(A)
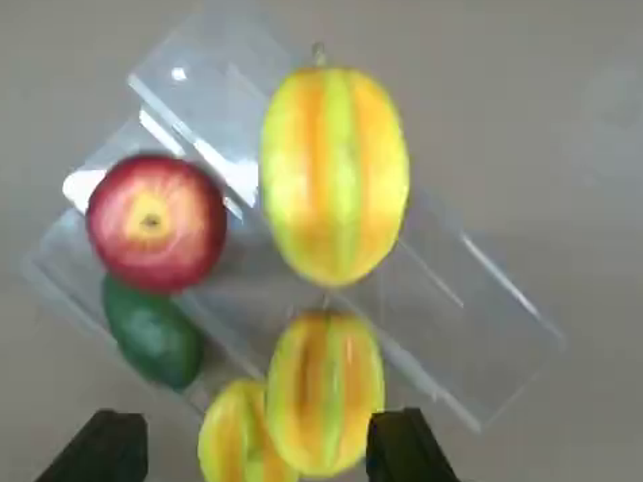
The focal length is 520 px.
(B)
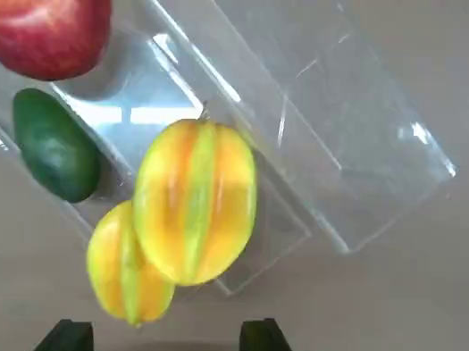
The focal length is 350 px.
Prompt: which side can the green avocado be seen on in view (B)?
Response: left

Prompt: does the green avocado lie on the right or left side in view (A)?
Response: left

